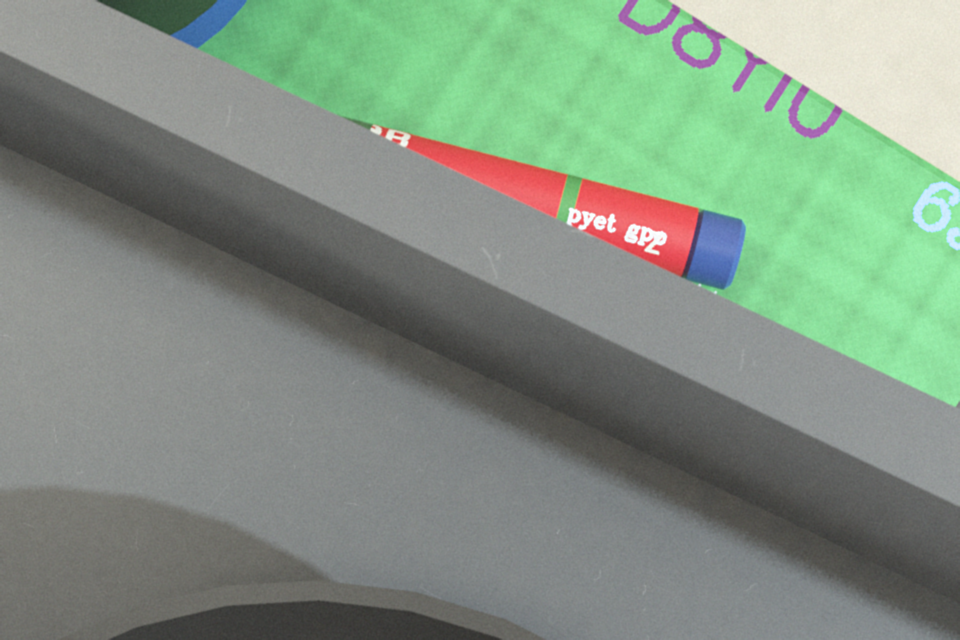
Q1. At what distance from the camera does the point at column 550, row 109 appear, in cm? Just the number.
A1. 37.2

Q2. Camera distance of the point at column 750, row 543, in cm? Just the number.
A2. 35.9

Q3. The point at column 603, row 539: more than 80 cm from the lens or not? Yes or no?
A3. No.

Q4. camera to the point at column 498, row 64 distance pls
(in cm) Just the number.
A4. 37.3

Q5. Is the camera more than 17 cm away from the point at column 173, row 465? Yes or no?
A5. Yes.

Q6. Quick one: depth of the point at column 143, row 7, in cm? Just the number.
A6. 33.8

